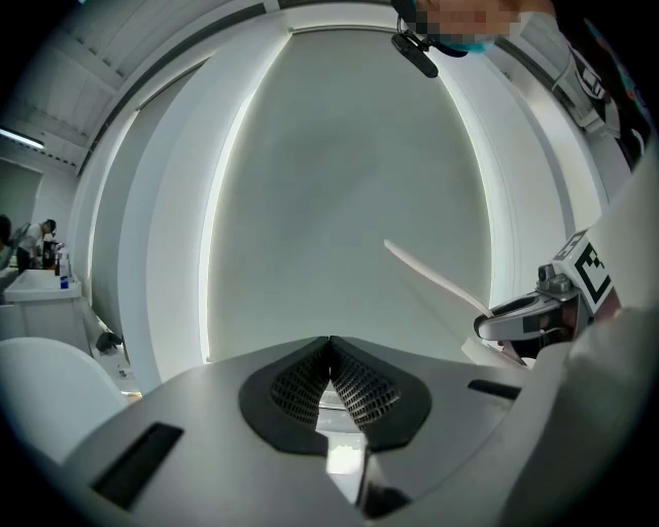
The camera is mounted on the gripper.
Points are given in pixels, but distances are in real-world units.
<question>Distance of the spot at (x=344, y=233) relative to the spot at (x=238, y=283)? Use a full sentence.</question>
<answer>The real-world distance between the spot at (x=238, y=283) and the spot at (x=344, y=233) is approximately 287 millimetres.</answer>
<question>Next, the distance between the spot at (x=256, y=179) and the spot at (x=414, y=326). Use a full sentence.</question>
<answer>Measured point to point, the spot at (x=256, y=179) and the spot at (x=414, y=326) are 539 millimetres apart.</answer>
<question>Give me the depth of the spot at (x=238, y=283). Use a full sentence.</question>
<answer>The z-distance from the camera to the spot at (x=238, y=283) is 355 millimetres.</answer>
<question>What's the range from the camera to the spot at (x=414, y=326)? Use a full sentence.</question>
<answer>The spot at (x=414, y=326) is at a depth of 327 millimetres.</answer>
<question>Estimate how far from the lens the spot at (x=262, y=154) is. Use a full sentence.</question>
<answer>The camera sees the spot at (x=262, y=154) at a depth of 358 millimetres.</answer>
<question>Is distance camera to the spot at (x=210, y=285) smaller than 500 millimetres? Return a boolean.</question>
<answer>True</answer>
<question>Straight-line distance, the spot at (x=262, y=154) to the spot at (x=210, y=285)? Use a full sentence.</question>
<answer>The spot at (x=262, y=154) and the spot at (x=210, y=285) sit about 385 millimetres from each other.</answer>
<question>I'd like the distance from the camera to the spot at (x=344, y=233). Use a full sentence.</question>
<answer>The camera sees the spot at (x=344, y=233) at a depth of 341 millimetres.</answer>
